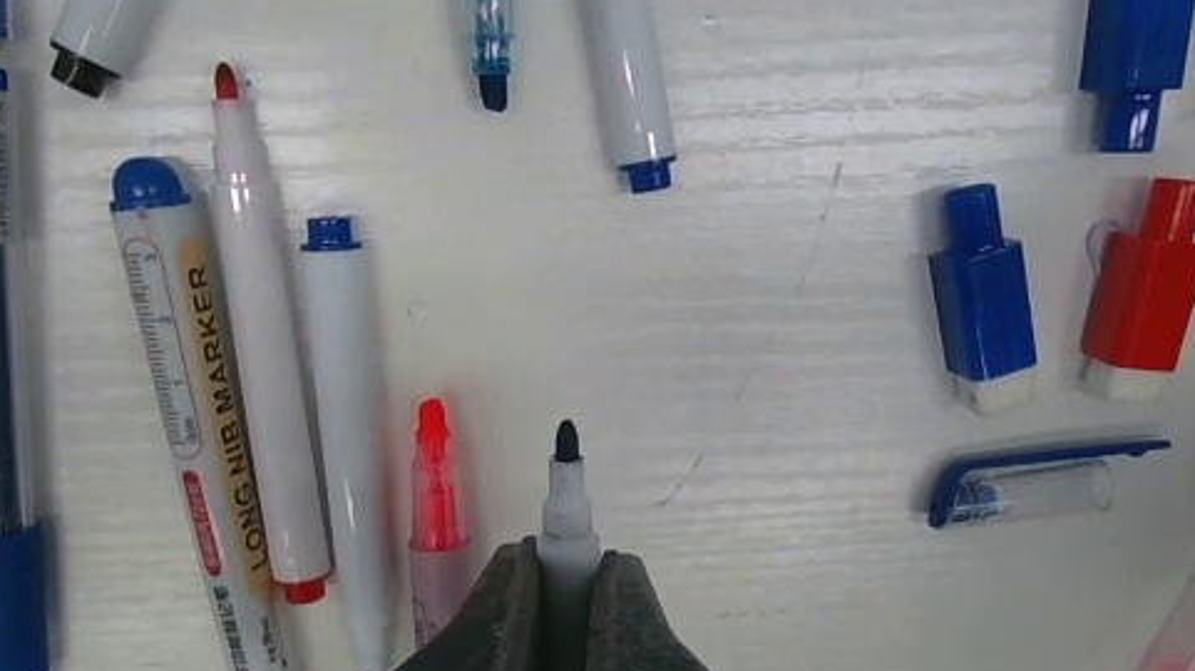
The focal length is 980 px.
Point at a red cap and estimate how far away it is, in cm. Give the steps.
Location: (1149, 279)
Endpoints: (1125, 367), (1176, 180)
Apparent span = √((1176 - 1125)² + (367 - 180)²) = 194 px
Physical span ≈ 3.3 cm
Distance = focal length · physical span / apparent span = 980 · 3.3 / 194 = 16.7 cm
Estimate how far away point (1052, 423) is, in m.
0.188
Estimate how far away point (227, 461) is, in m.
0.159
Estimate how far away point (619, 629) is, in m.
0.107
